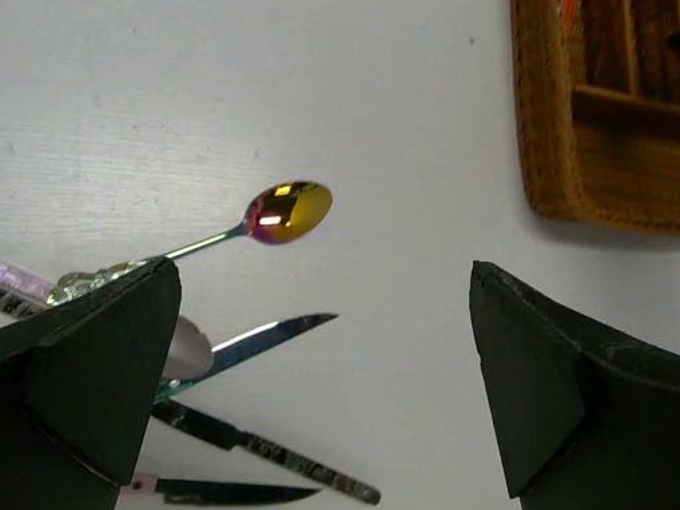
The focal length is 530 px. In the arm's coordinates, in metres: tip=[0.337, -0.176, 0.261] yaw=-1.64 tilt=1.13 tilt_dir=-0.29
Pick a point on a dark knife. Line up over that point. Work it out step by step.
Dark knife: pixel (171, 413)
Spot straight below the gripper: (187, 297)
Offset right in the image ~ -0.006 m
Offset up in the image ~ -0.079 m
Image right, in the arm's axes = (cos(yaw), sin(yaw)) = (cos(-1.64), sin(-1.64)) = (-0.069, -0.998)
Image up, in the arm's axes = (-sin(yaw), cos(yaw)) = (0.998, -0.069)
Move = offset right * image right + offset up * image up = -0.006 * (-0.069, -0.998) + (-0.079) * (0.998, -0.069) = (-0.078, 0.011) m
New position = tip + move = (0.337, -0.176) + (-0.078, 0.011) = (0.259, -0.165) m
Distance to move = sqrt((-0.078)**2 + 0.011**2) = 0.079 m
Lined up before moving (within 0.02 m)? 0.079 >= 0.02, so no
